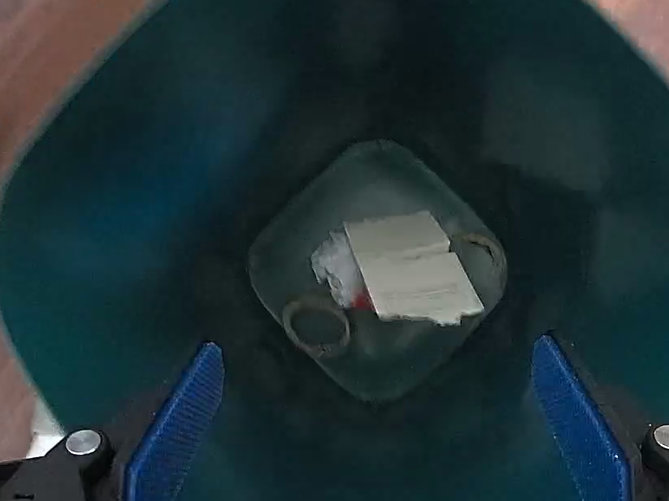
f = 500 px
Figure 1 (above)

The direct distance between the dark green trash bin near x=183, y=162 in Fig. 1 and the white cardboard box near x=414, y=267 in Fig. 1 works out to 191 mm.
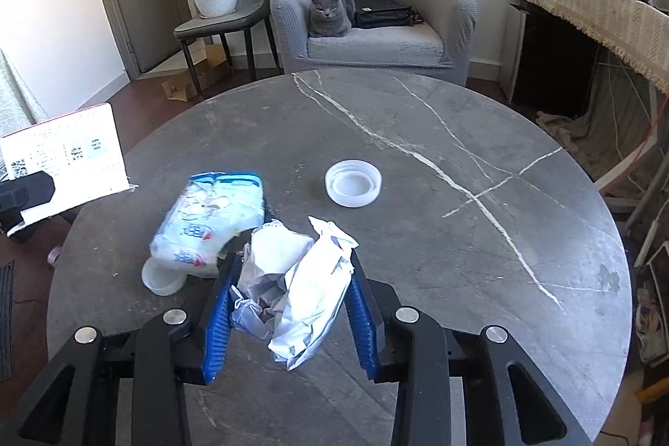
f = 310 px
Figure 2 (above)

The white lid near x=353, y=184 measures 42 mm across.
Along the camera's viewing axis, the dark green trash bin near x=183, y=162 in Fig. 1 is 235 mm out.
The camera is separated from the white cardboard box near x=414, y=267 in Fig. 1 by 363 mm.
